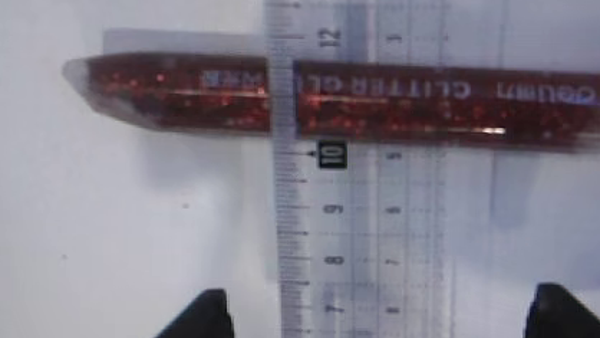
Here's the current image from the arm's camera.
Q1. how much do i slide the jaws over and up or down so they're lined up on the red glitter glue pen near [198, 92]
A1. 30 mm to the left, then 32 mm up

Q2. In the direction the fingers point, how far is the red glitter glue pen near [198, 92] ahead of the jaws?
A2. 19 mm

